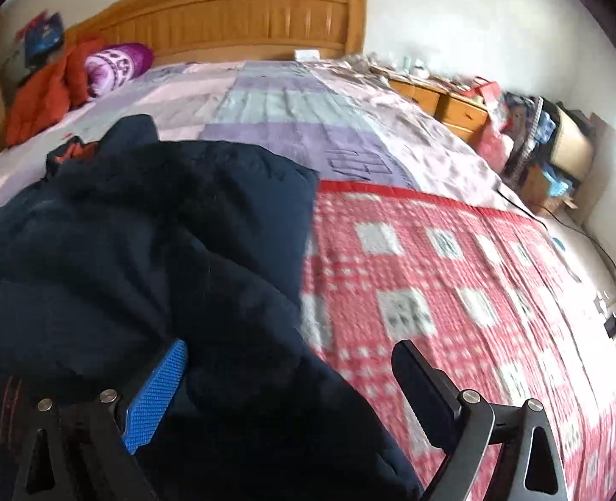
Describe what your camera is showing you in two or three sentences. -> I'm looking across a bed with a wooden headboard, covered by a patchwork sheet and a checked blanket. A dark padded garment lies in the foreground, close to my gripper's jaws. Beyond the bed there is a wooden cabinet with small items on top, and a cluttered pile of belongings beside it.
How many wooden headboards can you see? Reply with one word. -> One
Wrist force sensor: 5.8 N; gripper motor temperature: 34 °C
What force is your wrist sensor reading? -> It reads 5.8 N.
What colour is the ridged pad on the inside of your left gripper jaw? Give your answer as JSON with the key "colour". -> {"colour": "blue"}
Calculate the distance from the purple patchwork sheet near column 282, row 121 to the red checked quilt near column 448, row 277. -> 38.8 cm
Tell me if the spot at pixel column 110, row 451 is farther away than the spot at pixel column 451, row 232. True or false? -> False
Compared with the purple patchwork sheet near column 282, row 121, is the red checked quilt near column 448, row 277 farther from the camera? True or false? -> False
Less than 360 cm between the lens and the spot at pixel column 492, row 147? True or false? -> True
